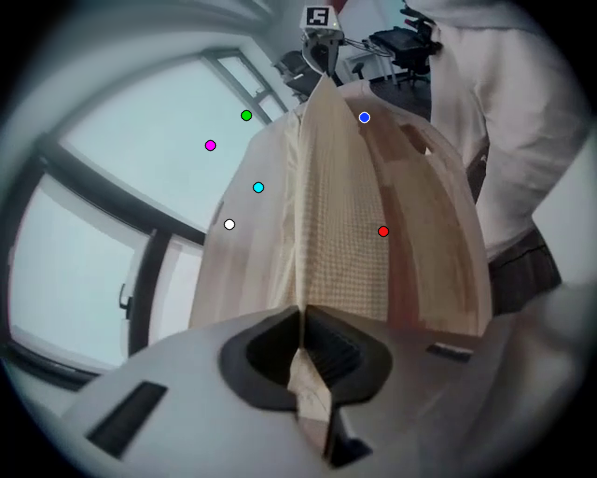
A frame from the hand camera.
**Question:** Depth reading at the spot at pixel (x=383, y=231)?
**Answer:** 17.7 centimeters

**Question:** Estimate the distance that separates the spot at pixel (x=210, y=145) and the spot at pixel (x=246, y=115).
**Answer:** 74.2 centimeters

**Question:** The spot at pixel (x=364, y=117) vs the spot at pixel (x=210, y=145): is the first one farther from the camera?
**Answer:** no

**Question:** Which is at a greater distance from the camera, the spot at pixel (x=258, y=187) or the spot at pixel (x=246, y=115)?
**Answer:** the spot at pixel (x=246, y=115)

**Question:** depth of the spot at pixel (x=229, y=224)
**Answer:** 44.6 centimeters

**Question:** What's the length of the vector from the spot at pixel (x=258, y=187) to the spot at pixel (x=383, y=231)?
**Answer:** 39.0 centimeters

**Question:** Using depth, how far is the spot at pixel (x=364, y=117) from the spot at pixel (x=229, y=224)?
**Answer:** 54.1 centimeters

